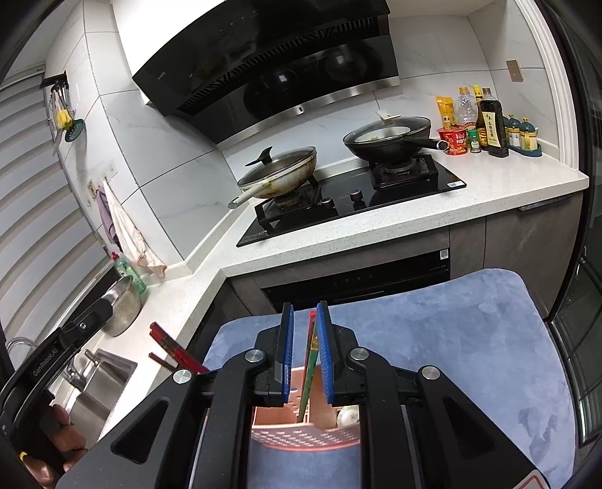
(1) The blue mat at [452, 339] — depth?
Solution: I'd say 11.6 in.
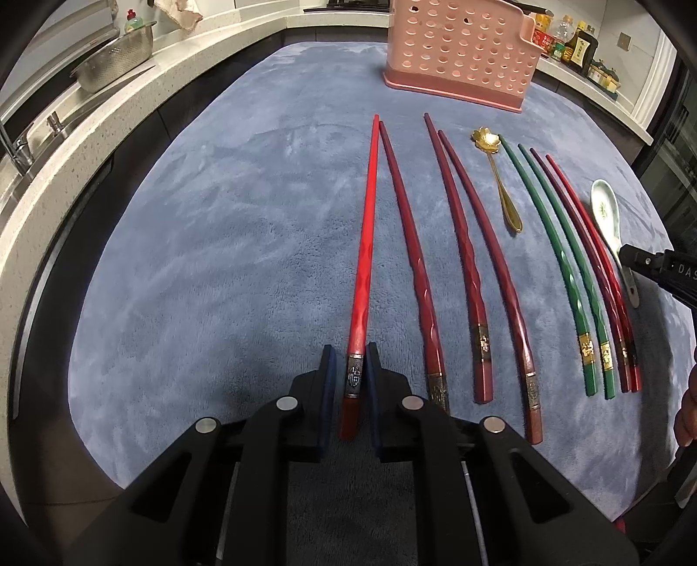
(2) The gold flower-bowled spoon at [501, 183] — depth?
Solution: I'd say 6.9 in.
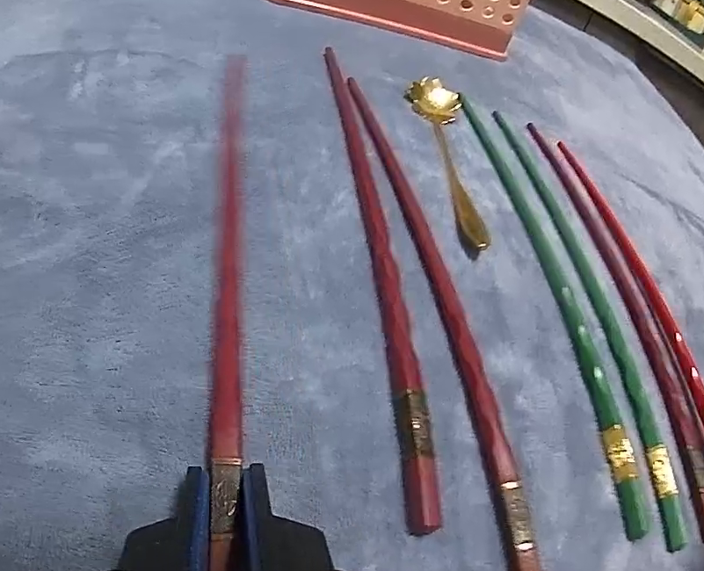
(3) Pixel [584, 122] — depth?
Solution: I'd say 14.1 in.
